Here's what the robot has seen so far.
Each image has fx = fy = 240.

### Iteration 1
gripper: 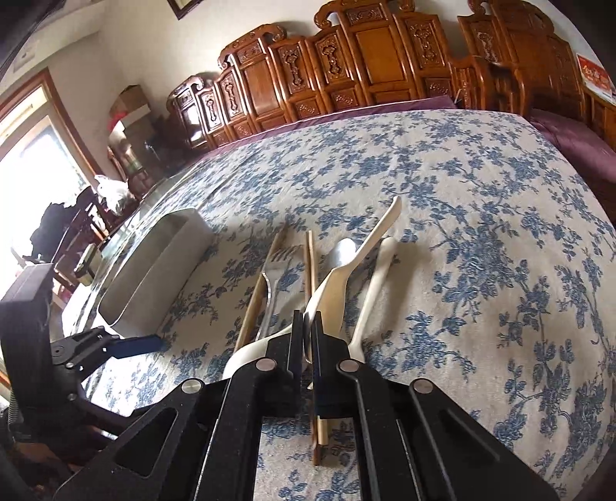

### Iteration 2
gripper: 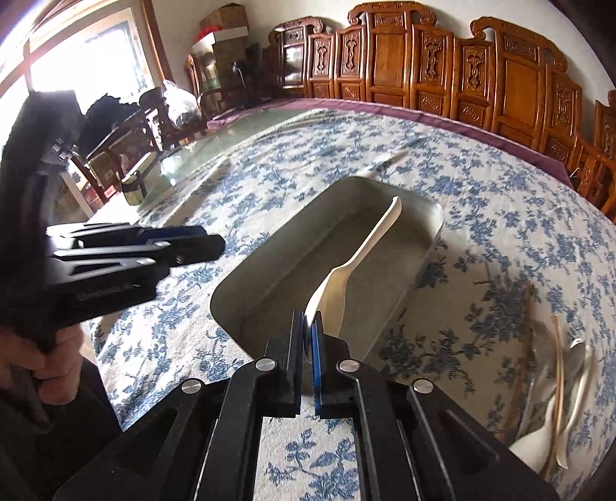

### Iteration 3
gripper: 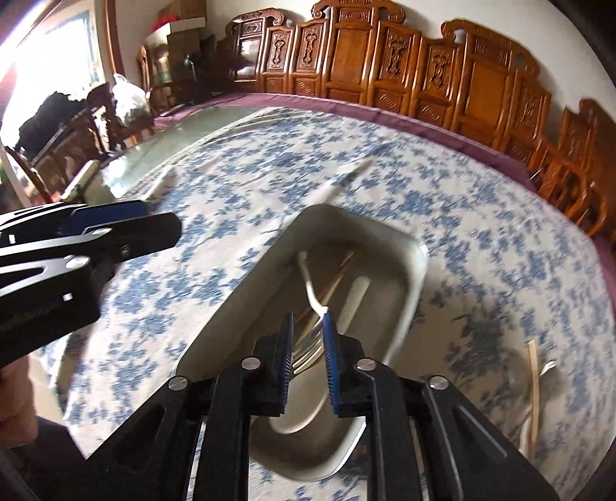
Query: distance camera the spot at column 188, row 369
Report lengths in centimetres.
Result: 14 cm
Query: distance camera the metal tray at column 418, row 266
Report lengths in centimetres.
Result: 19 cm
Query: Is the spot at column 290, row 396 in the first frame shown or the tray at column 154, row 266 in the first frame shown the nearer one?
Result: the spot at column 290, row 396 in the first frame shown
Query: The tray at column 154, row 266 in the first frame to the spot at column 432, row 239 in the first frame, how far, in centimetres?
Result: 31 cm
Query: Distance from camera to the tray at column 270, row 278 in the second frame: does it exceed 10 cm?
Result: yep
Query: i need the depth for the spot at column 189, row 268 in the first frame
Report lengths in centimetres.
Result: 30 cm
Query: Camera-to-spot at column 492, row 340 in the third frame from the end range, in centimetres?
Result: 12 cm
